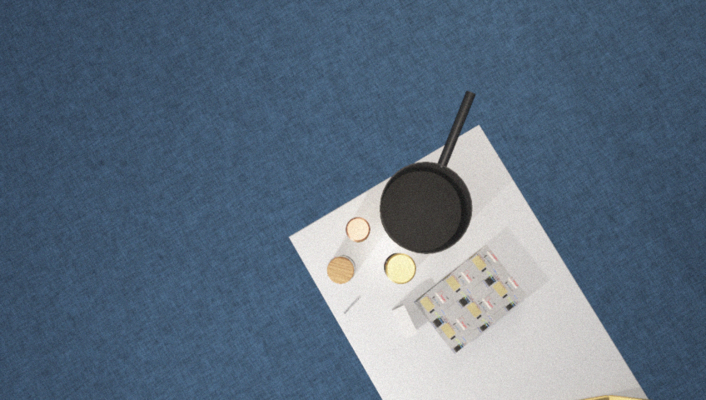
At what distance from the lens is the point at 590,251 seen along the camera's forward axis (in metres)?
2.263

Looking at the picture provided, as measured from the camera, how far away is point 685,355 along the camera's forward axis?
2.225 metres

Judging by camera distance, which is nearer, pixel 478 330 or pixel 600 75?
pixel 478 330

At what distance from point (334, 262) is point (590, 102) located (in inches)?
59.45

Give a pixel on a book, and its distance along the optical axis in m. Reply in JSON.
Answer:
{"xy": [470, 298], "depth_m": 1.346}

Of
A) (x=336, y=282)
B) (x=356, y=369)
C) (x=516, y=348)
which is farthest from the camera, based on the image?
(x=356, y=369)

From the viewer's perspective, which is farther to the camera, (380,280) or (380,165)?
(380,165)

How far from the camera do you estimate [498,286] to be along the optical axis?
1347mm

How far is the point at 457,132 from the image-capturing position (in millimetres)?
1273

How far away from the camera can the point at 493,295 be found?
134.6 cm

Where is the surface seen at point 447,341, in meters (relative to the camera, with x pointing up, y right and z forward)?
(-0.320, 0.214, 1.339)

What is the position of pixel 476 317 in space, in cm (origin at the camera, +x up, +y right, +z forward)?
(-26.8, 28.1, 134.2)

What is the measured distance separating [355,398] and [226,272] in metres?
0.687

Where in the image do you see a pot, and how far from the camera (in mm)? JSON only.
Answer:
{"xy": [429, 199], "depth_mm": 1387}

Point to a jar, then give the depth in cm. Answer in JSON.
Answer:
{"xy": [340, 269], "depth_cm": 127.2}

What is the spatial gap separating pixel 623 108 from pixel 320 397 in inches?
63.77

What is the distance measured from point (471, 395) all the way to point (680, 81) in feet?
5.455

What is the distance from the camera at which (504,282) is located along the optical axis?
1.348 meters

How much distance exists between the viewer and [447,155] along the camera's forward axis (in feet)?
4.196

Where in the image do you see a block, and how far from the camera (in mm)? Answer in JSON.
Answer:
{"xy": [404, 321], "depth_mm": 1327}

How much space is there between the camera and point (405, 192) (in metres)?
1.389
